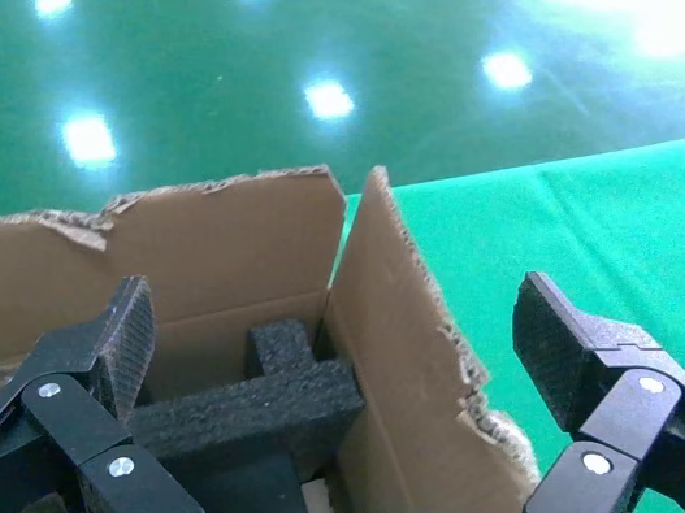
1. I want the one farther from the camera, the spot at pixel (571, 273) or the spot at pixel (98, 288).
spot at pixel (571, 273)
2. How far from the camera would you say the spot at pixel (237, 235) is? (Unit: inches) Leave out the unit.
13.9
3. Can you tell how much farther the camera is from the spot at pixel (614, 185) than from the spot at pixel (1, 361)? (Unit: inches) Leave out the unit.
11.7
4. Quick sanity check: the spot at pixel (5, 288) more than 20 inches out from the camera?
No.
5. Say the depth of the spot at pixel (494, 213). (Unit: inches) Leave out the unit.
23.8
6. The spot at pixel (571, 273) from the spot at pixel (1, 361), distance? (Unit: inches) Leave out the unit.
20.1
